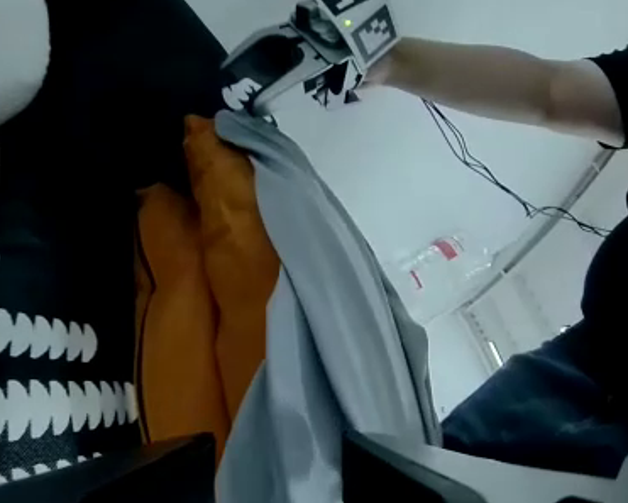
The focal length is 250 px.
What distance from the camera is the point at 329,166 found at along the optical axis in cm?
64.7

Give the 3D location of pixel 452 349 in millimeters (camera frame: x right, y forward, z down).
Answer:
(2583, 4222, 1682)

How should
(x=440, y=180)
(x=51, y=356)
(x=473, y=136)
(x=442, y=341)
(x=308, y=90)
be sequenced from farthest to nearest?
(x=442, y=341) > (x=440, y=180) > (x=473, y=136) > (x=308, y=90) > (x=51, y=356)

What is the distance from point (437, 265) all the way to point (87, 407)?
4.725ft

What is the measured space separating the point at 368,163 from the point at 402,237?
57.9 centimetres

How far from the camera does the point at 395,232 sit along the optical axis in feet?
3.656

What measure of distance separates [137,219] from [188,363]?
0.229m

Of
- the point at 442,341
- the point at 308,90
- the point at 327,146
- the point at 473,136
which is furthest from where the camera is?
the point at 442,341

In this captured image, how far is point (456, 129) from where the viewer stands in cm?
72.1

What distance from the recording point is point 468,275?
1.321 metres

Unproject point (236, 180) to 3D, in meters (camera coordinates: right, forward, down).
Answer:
(-0.075, 0.248, -0.072)

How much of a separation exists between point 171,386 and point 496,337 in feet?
19.191

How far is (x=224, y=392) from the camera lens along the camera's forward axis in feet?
0.586

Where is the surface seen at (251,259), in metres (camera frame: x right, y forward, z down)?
(-0.051, 0.206, 0.006)

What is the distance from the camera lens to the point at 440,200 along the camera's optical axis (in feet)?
3.429

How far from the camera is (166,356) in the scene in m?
0.195

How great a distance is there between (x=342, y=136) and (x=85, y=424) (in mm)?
665

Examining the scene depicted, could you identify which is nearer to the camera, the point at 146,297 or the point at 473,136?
the point at 146,297

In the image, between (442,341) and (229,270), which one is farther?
(442,341)

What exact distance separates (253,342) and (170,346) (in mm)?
88

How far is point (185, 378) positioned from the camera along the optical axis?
18.4cm

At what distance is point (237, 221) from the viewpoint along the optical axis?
8.82 inches

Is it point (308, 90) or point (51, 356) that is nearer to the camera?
point (51, 356)
